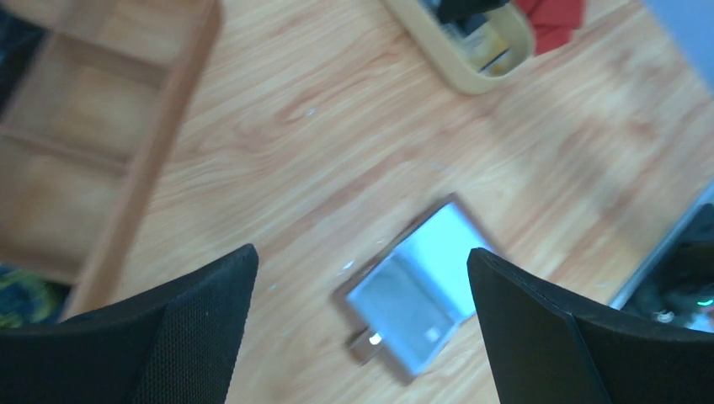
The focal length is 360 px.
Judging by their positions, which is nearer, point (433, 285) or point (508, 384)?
point (508, 384)

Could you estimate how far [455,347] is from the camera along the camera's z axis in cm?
34.4

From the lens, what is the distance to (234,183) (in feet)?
1.057

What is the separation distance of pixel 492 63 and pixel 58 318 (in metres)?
0.454

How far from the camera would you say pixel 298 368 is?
0.305 m

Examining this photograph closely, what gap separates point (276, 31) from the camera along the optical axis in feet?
1.191

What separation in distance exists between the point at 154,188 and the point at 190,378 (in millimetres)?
254

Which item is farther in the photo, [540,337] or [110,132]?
[110,132]

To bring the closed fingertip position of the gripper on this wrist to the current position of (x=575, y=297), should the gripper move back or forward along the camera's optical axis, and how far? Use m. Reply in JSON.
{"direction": "back", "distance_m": 0.057}

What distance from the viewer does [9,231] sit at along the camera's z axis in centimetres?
26.9

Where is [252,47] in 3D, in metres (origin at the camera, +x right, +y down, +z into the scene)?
(-0.109, -0.154, 0.353)

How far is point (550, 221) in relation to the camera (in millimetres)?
402

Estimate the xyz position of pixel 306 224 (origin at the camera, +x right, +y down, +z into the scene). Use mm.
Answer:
(-52, 17, 331)

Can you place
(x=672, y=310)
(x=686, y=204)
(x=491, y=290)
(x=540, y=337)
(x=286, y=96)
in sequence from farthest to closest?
(x=686, y=204), (x=672, y=310), (x=286, y=96), (x=491, y=290), (x=540, y=337)

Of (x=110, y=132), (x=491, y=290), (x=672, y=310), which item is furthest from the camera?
(x=672, y=310)

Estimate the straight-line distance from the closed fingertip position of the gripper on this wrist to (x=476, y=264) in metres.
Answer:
0.045

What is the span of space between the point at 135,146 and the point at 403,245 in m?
0.248

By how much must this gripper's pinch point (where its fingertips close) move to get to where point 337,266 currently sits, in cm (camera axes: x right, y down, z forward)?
(-2.3, 3.7, 18.2)

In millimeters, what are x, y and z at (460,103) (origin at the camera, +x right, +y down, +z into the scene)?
(108, -113, 403)

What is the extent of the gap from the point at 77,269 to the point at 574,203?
0.486m

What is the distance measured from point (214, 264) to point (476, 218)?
0.310m

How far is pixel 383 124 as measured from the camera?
1.224 ft

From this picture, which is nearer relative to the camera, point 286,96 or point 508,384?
point 508,384

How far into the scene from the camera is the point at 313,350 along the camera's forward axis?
1.021ft

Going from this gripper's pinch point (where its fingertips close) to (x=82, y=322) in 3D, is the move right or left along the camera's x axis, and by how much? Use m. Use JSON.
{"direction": "left", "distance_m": 0.054}

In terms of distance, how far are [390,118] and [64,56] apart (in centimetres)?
27.9

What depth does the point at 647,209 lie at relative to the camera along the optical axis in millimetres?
443
